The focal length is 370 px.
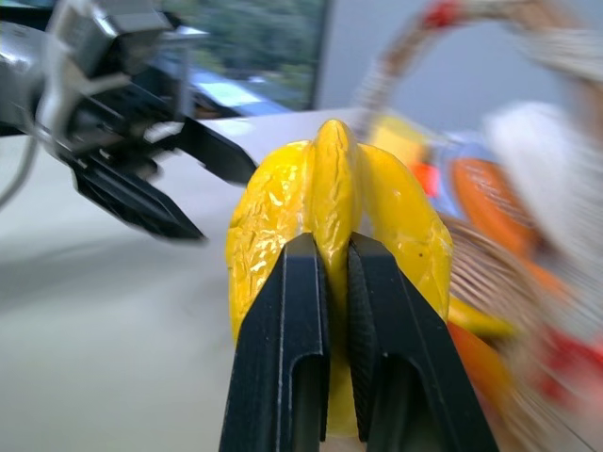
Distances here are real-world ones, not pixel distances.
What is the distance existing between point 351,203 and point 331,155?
1.9cm

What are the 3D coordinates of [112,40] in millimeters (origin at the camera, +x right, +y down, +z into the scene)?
(-84, -84, 168)

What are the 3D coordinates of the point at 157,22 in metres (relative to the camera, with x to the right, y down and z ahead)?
(-0.068, -0.100, 0.181)

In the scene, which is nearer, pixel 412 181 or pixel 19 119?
pixel 412 181

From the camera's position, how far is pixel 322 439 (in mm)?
69

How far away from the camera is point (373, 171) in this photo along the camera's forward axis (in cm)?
12.5

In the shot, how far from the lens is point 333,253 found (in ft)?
0.277

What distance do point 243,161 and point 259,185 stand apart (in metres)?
0.108

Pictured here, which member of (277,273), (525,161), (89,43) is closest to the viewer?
(277,273)

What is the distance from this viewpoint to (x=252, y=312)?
2.56 inches

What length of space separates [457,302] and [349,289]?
0.237 metres

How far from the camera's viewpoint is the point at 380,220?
0.114 meters

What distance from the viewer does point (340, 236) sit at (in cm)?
8.8

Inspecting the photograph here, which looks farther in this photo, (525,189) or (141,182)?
(525,189)

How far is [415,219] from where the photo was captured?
119 mm

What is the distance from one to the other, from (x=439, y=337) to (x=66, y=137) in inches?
8.24

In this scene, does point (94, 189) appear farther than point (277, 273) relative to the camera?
Yes

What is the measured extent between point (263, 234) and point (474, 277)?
24.9 centimetres

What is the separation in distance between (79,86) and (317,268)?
182 mm

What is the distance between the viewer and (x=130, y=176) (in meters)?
0.198

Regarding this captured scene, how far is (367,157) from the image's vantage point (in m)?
0.129

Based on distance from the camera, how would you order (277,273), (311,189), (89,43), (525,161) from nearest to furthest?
(277,273), (311,189), (89,43), (525,161)

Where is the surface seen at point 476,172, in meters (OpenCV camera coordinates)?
(0.204, -0.060, 0.421)
